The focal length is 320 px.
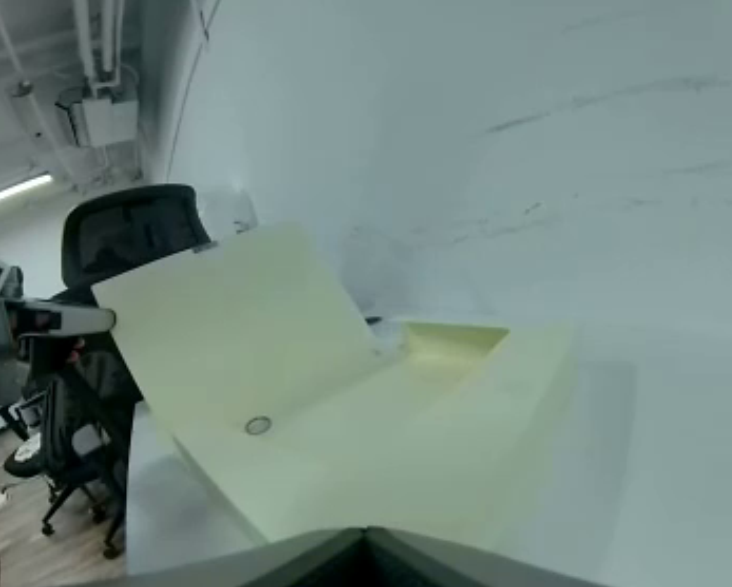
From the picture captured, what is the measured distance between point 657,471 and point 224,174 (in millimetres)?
1869

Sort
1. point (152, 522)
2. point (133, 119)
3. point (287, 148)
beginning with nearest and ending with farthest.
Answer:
point (152, 522) < point (287, 148) < point (133, 119)

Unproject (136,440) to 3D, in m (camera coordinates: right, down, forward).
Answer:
(-0.330, 0.188, 0.363)

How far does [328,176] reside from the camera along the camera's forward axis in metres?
0.883

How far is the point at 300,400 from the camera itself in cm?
37.2

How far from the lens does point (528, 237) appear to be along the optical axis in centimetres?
48.4

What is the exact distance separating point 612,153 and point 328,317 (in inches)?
17.47

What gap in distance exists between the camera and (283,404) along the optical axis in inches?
14.25

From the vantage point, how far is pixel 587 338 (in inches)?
14.60

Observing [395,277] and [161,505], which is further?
[395,277]

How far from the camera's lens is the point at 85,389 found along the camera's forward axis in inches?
21.47

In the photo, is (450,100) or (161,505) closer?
(161,505)

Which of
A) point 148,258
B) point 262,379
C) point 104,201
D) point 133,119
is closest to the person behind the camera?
point 262,379

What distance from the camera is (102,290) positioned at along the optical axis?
338 mm

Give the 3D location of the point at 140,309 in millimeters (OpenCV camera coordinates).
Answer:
(-273, 7, 349)

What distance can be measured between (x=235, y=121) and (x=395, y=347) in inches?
52.68

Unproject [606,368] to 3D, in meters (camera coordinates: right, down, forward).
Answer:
(0.260, 0.068, 0.288)

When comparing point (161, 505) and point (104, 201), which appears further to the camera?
point (104, 201)

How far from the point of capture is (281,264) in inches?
17.79

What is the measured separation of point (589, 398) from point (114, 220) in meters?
0.801

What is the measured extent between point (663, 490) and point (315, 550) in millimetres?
221

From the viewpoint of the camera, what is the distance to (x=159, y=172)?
320.8 centimetres

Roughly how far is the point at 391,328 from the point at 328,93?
2.047 ft
